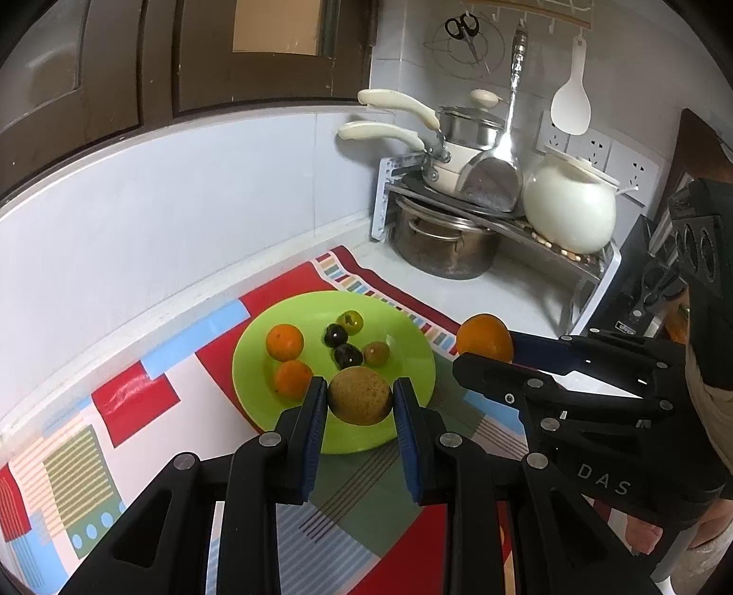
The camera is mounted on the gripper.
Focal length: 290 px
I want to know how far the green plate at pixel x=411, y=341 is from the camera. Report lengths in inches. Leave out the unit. 13.3
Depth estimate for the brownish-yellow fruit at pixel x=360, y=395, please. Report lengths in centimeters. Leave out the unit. 10.6
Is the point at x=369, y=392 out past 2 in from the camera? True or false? True.
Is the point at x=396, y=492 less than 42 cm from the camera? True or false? True.
